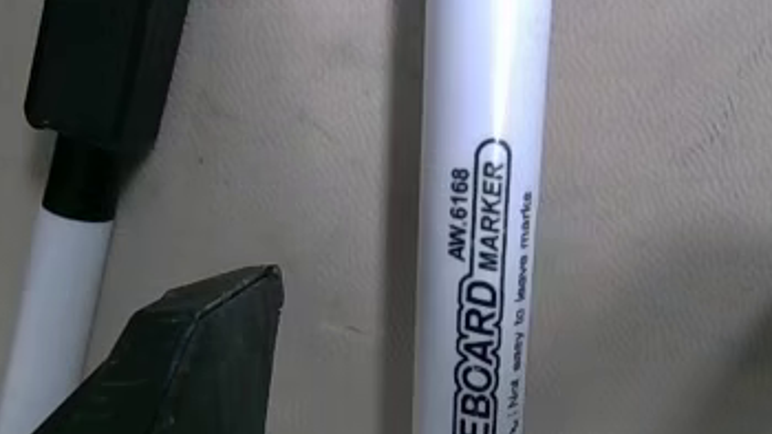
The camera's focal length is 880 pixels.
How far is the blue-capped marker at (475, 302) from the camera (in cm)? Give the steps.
Actual size ≈ 1.3 cm
Edges: (416, 300), (531, 305)
Size in the image = √((531 − 416)² + (305 − 300)²) = 115 px
Distance = focal length × actual size ÷ size in the image = 880 × 1.3 ÷ 115 = 9.9 cm
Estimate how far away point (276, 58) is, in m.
0.109
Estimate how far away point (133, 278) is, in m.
0.116
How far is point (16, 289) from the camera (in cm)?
11.6
